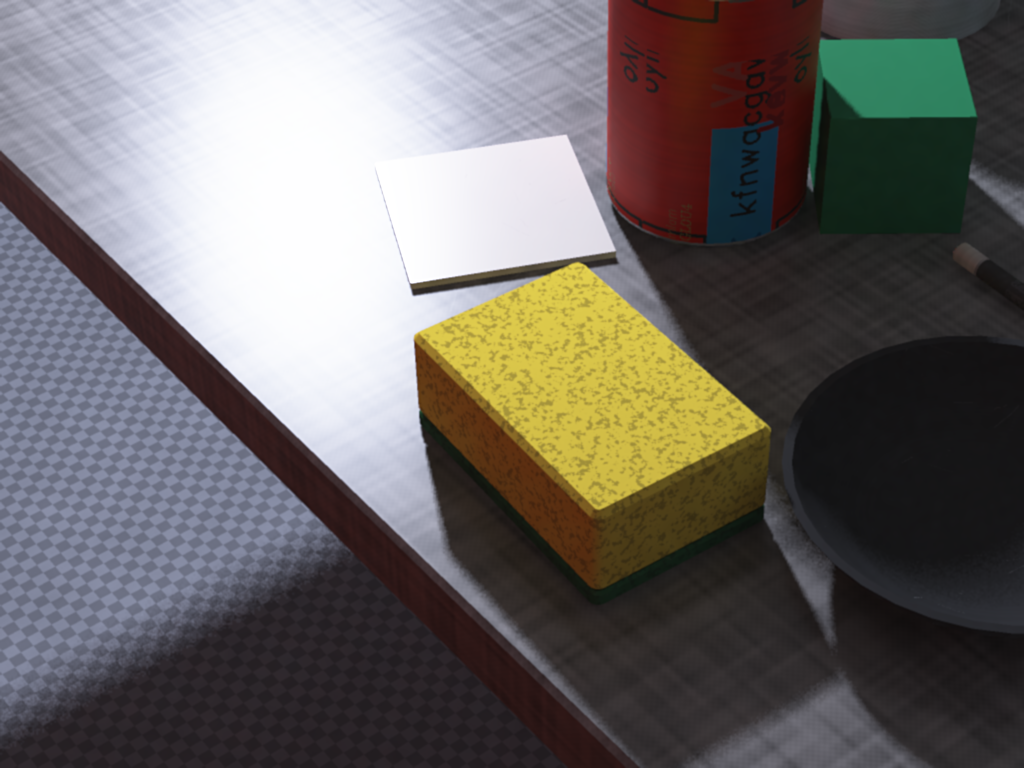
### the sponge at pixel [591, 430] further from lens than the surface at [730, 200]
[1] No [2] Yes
[1] No

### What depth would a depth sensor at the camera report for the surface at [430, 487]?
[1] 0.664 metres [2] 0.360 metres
[1] 0.664 metres

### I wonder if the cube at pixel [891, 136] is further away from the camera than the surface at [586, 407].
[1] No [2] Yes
[2] Yes

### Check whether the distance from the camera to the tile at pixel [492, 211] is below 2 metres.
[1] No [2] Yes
[2] Yes

